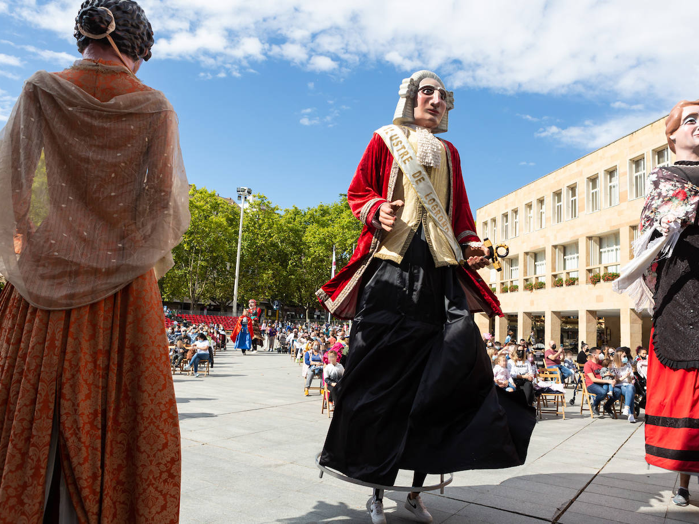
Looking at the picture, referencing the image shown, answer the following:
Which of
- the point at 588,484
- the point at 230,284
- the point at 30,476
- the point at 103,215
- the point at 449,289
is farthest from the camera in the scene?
the point at 230,284

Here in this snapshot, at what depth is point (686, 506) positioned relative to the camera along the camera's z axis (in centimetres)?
346

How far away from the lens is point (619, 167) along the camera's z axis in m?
26.7

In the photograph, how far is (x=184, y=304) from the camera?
251 ft

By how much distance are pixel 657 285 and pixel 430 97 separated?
2.16 meters

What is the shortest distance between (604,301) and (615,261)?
2065 mm

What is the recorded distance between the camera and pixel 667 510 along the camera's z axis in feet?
11.0

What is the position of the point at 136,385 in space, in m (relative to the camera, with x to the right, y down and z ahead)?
(-0.77, 0.45, 2.01)

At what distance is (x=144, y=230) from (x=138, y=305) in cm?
31

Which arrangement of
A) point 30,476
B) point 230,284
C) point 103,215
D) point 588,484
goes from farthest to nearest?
1. point 230,284
2. point 588,484
3. point 103,215
4. point 30,476

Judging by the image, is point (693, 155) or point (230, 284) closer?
point (693, 155)

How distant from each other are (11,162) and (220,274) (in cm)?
5685

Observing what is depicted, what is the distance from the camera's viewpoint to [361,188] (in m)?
3.33

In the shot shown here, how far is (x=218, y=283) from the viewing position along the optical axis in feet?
192

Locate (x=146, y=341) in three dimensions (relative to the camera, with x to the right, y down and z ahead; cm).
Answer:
(-74, 29, 204)

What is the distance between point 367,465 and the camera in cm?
273

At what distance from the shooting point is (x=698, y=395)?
341cm

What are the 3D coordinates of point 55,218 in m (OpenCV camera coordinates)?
(-1.11, -0.17, 2.10)

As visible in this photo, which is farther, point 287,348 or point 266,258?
point 266,258

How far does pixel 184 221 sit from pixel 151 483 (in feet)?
3.31

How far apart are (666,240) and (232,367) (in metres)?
16.6

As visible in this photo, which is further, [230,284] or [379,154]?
[230,284]

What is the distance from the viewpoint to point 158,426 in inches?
77.6
